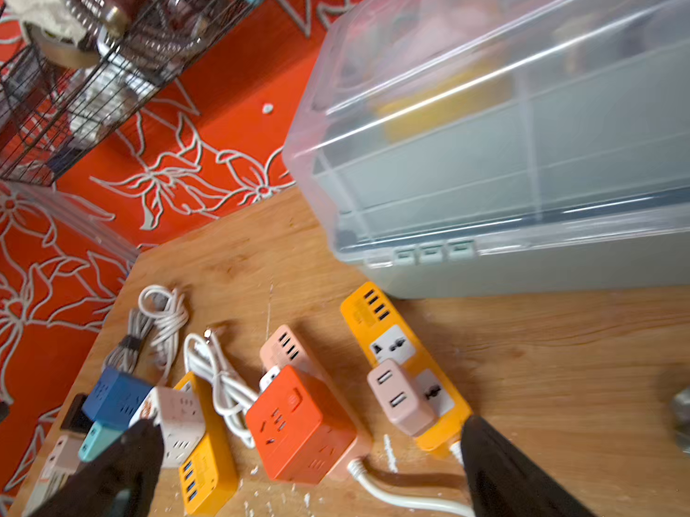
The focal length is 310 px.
z offset the point at (144, 68) from the point at (612, 149):
116 millimetres
Euclidean the point at (612, 149)–the point at (580, 70):
54 millimetres
more distant of the point at (273, 17) / the point at (138, 489):
The point at (273, 17)
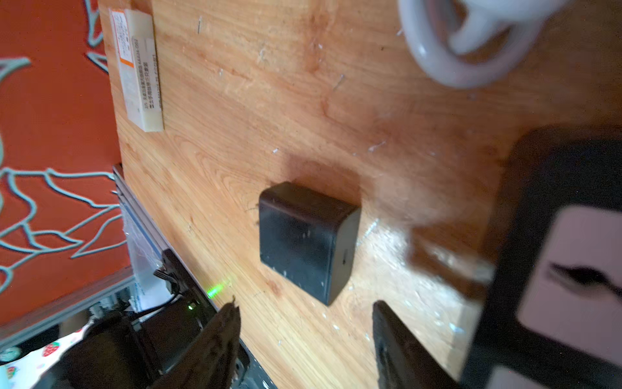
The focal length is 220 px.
z offset the point at (76, 234) from the point at (339, 321):
286 millimetres
Euclidean the point at (155, 98)–the point at (76, 234):
409 millimetres
more distant of the point at (467, 271) / the point at (51, 177):
The point at (51, 177)
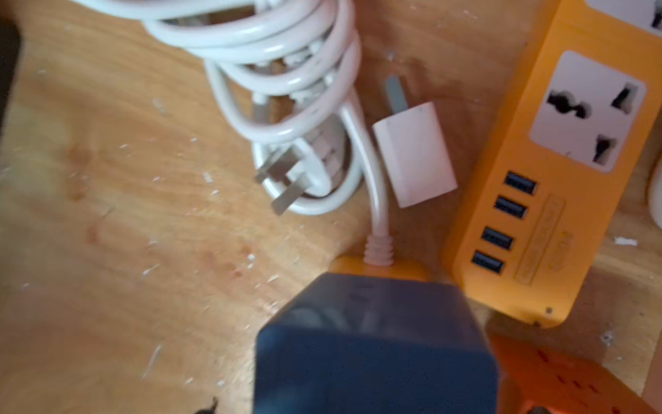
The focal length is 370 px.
Euclidean the point at (27, 83)–the point at (489, 94):
225 millimetres
more distant of the point at (516, 234) / the point at (136, 80):
The point at (136, 80)
